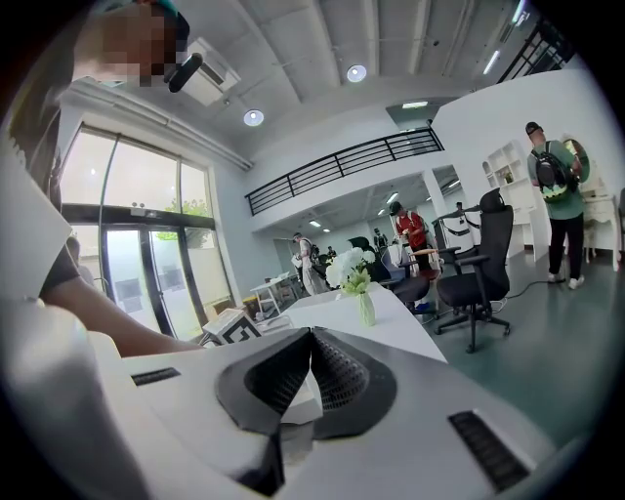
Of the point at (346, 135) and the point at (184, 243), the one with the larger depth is the point at (346, 135).
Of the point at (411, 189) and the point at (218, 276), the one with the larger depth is the point at (411, 189).
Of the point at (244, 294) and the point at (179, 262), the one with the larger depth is the point at (244, 294).
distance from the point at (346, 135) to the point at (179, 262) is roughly 17.6 feet
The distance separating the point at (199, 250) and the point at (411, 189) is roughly 22.9 feet.
